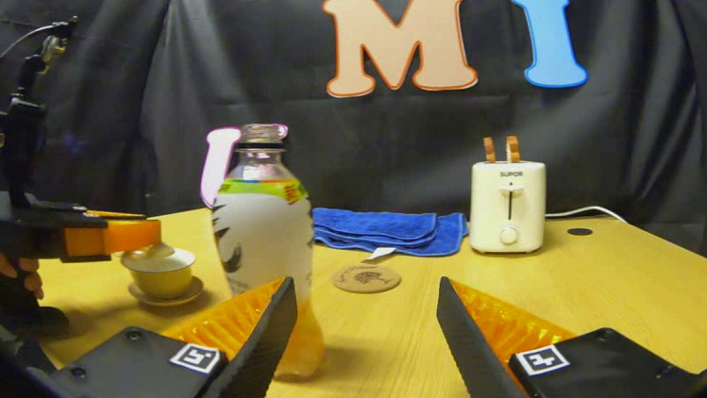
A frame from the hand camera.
<question>The surface at (x=215, y=73) vs the surface at (x=328, y=252), which is nearer the lens?</question>
<answer>surface at (x=328, y=252)</answer>
<question>Estimate depth: the surface at (x=241, y=41). I need it in mm. Just the number.</question>
<answer>694</answer>
<question>Less than 90 millimeters between the lens and the surface at (x=373, y=366)? True or false?</question>
<answer>False</answer>
<question>Camera-to-surface at (x=368, y=99) range? I need it in mm. Just the number.</question>
<answer>591</answer>
<question>Tell me: the surface at (x=328, y=8) or the surface at (x=159, y=60), which is nearer the camera?</question>
<answer>surface at (x=328, y=8)</answer>
<question>Estimate the distance that separates the surface at (x=328, y=252) and the surface at (x=215, y=73). I need it in mm. Just the number.</question>
<answer>663</answer>
